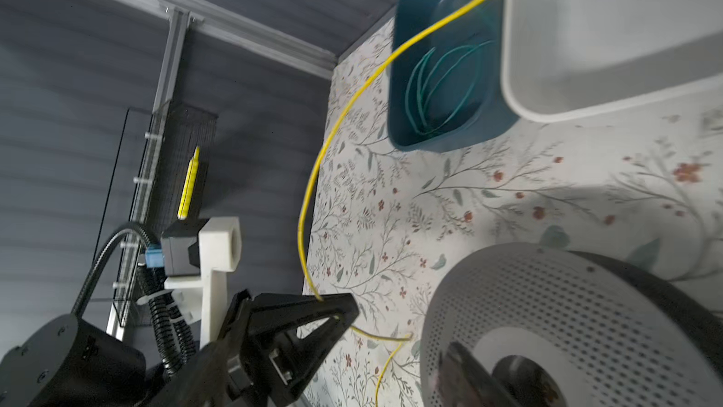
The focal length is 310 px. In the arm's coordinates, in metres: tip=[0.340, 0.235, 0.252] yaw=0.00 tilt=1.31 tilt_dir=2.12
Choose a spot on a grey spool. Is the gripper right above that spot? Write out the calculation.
Grey spool: pixel (673, 400)
Where the gripper would land: (620, 360)
Offset right in the picture ≈ 0.015 m
Offset up in the picture ≈ -0.016 m
Picture right, in the arm's axes = (cos(yaw), sin(yaw)) = (cos(0.00), sin(0.00)) = (1.000, 0.000)
Picture up, in the arm's axes = (-sin(yaw), cos(yaw)) = (0.000, 1.000)
Move = offset right · picture right + offset up · picture up = 0.015 · (1.000, 0.000) + (-0.016) · (0.000, 1.000) = (0.015, -0.016) m
Target = tip + move = (0.340, 0.235) + (0.015, -0.016) = (0.355, 0.219) m
Distance to move = √(0.015² + (-0.016)²) = 0.022 m
Lined up (within 0.02 m)? 0.022 ≥ 0.02, so no
